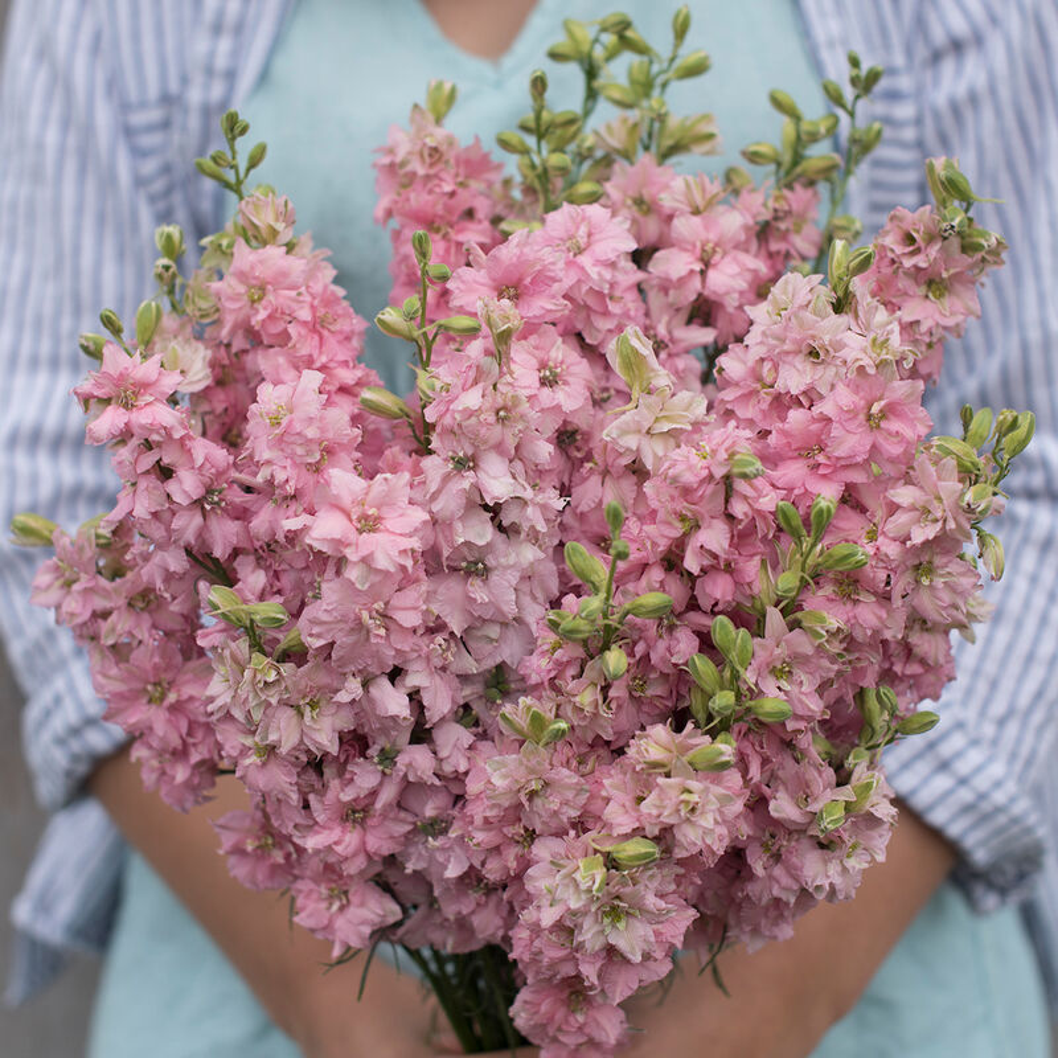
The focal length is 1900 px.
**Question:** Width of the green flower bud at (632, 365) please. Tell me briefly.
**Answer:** 11 mm wide.

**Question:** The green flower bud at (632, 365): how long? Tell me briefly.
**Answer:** Roughly 22 mm.

